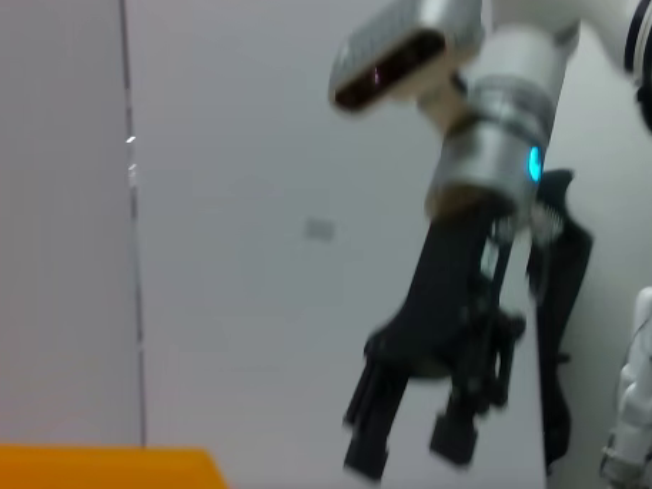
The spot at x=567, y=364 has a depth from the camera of 232 centimeters.
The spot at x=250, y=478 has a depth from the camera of 86 centimeters.
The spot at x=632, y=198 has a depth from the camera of 227 centimeters.
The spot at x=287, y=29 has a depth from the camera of 84 centimeters.
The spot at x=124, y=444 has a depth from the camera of 86 centimeters.
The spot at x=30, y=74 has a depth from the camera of 75 centimeters.
